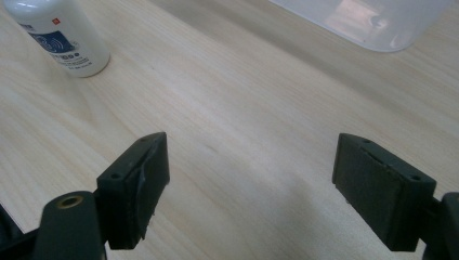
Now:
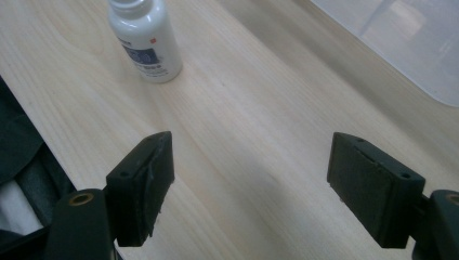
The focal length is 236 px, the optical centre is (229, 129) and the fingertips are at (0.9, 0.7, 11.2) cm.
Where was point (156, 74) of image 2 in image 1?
[78, 64]
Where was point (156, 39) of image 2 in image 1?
[59, 19]
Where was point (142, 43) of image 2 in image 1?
[44, 25]
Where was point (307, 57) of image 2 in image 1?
[236, 31]
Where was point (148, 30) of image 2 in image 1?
[47, 9]
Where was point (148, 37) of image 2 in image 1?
[49, 17]
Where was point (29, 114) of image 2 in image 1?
out of view
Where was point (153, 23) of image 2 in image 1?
[50, 1]
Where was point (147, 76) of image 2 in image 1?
[70, 69]
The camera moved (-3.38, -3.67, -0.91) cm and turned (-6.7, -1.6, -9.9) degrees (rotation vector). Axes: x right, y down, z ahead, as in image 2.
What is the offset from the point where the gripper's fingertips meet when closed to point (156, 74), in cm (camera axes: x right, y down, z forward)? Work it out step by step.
Match in image 1: (78, 64)
Lens distortion: small
With the camera's turn undone = (78, 64) rotated by (6.7, 1.6, 9.9) degrees = (96, 9)
Disparity in y = 9 - 74 = -65 px
Pixels from centre = 9 - 129 = -120 px
Depth = (focal length · move down - pixels from centre · move ahead) / disparity = (236 · (-3.67) - (-120) · (-0.91)) / (-65) = (-866.12 - 109.2) / (-65) = -975.32 / (-65) = 15.0 cm
Right of the camera = (x - centre x) · depth / focal length = (156 - 229) · 15.0 / 236 = -4.6 cm
Down from the camera = (y - centre y) · depth / focal length = (74 - 129) · 15.0 / 236 = -3.5 cm
Offset = (right, down, depth) - fingertips = (-4.6, -3.5, 15.0) - (0.9, 0.7, 11.2) = (-5.5, -4.2, 3.8) cm
Between the fingers? no
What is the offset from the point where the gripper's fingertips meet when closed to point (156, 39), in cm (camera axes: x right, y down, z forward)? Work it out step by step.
Match in image 1: (59, 19)
Lens distortion: small
With the camera's turn undone = (59, 19) rotated by (6.7, 1.6, 9.9) degrees = (82, -43)
Disparity in y = -43 - 39 = -82 px
Pixels from centre = -43 - 129 = -172 px
Depth = (focal length · move down - pixels from centre · move ahead) / disparity = (236 · (-3.67) - (-172) · (-0.91)) / (-82) = (-866.12 - 156.52) / (-82) = -1022.64 / (-82) = 12.5 cm
Right of the camera = (x - centre x) · depth / focal length = (156 - 229) · 12.5 / 236 = -3.9 cm
Down from the camera = (y - centre y) · depth / focal length = (39 - 129) · 12.5 / 236 = -4.8 cm
Offset = (right, down, depth) - fingertips = (-3.9, -4.8, 12.5) - (0.9, 0.7, 11.2) = (-4.8, -5.5, 1.3) cm
Between the fingers? no
